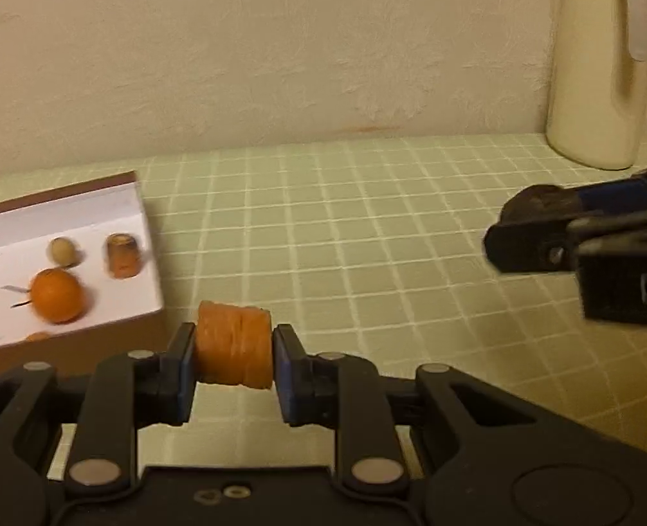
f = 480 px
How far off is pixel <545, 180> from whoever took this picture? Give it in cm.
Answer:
48.9 cm
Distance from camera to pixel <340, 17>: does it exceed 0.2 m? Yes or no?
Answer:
yes
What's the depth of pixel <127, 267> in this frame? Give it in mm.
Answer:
352 mm
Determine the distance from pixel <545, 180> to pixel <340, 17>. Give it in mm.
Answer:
298 mm
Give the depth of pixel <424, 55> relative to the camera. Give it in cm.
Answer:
54.8 cm
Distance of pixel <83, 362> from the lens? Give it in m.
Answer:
0.256 m
